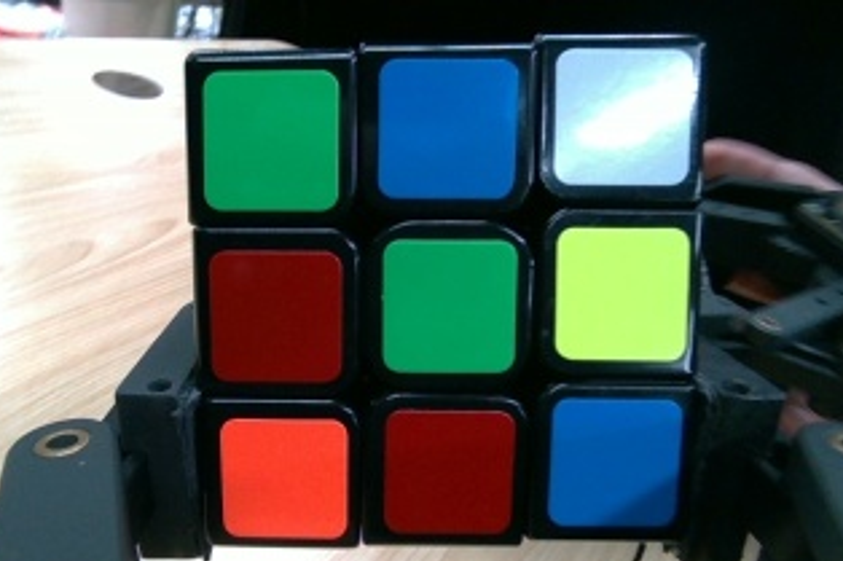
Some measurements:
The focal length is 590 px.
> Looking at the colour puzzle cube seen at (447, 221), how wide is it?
around 61 millimetres
